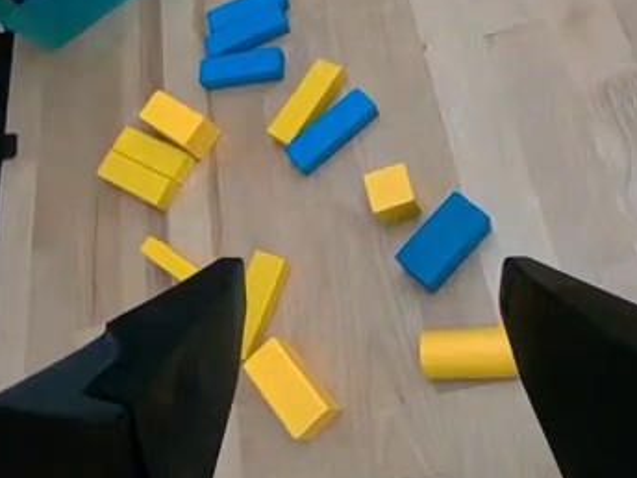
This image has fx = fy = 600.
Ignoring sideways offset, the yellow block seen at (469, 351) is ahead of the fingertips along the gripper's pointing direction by 20.4 cm.
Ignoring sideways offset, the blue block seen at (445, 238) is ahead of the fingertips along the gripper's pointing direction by 25.3 cm.
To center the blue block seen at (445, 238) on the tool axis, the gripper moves 6.8 cm to the right and 11.7 cm down.
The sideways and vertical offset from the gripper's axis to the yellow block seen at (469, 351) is 7.7 cm to the right and 16.8 cm down.
